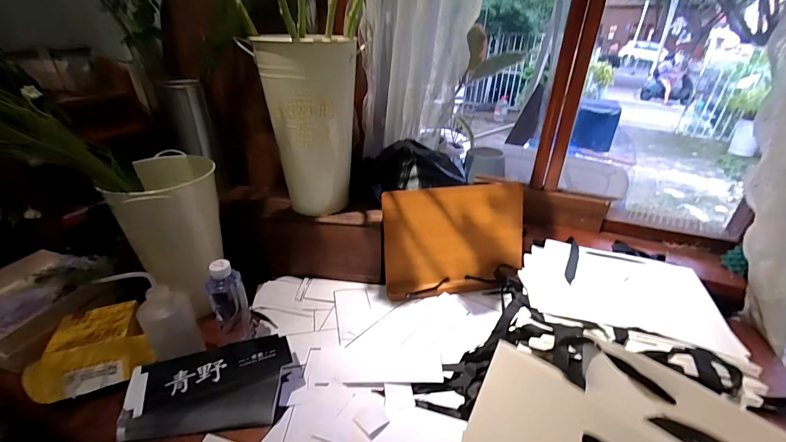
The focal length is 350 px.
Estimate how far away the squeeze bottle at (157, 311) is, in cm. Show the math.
Endpoints: (95, 282), (205, 349)
Real size ~ 20.6 cm
Size in pixels = sqrt((205 - 95)**2 + (349 - 282)**2) = 129 px
Distance = focal length * real size / size in pixels = 350 * 20.6 / 129 = 55.9 cm
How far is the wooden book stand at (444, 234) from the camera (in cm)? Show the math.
Endpoints: (383, 241), (522, 241)
Real size ~ 30.6 cm
Size in pixels = 522 - 383 = 139 px
Distance = focal length * real size / size in pixels = 350 * 30.6 / 139 = 77.1 cm
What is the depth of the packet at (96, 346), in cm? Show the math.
Endpoints: (21, 382), (149, 343)
Real size ~ 22.3 cm
Size in pixels = sqrt((149 - 21)**2 + (382 - 343)**2) = 134 px
Distance = focal length * real size / size in pixels = 350 * 22.3 / 134 = 58.2 cm
